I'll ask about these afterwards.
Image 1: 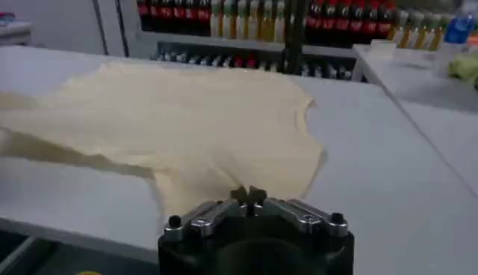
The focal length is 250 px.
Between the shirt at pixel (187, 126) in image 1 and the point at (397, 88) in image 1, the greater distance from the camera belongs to the point at (397, 88) in image 1.
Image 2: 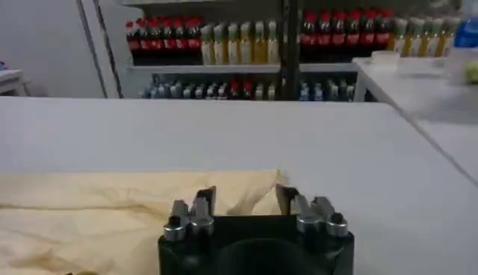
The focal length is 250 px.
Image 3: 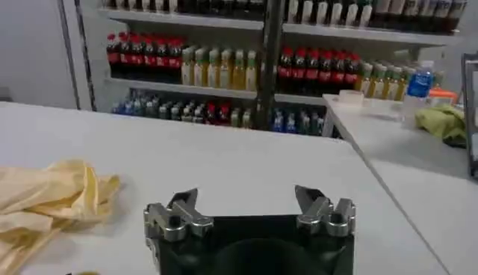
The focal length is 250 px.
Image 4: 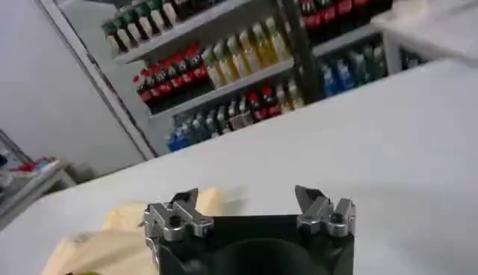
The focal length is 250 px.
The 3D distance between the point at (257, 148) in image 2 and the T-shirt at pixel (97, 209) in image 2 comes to 10.3 inches.
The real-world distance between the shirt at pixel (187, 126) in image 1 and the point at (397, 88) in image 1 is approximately 23.7 inches.
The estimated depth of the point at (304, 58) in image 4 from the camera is 44.5 inches.
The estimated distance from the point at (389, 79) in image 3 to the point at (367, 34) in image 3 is 11.0 inches.
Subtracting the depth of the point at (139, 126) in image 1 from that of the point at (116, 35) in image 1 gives 65.7 inches.
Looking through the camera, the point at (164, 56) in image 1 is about 62.3 inches away.
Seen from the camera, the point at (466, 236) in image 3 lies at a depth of 14.2 inches.
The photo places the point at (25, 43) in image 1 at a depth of 46.3 inches.
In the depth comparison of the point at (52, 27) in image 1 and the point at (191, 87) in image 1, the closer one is the point at (191, 87) in image 1.
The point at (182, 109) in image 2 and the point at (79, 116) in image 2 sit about 10.1 inches from each other.
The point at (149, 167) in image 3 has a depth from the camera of 18.3 inches.
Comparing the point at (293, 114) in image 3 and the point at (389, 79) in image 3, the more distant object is the point at (293, 114) in image 3.
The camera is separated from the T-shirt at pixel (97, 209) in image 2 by 12.8 inches.
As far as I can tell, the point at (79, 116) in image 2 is 24.3 inches from the camera.
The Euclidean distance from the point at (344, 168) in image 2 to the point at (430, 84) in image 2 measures 23.1 inches.
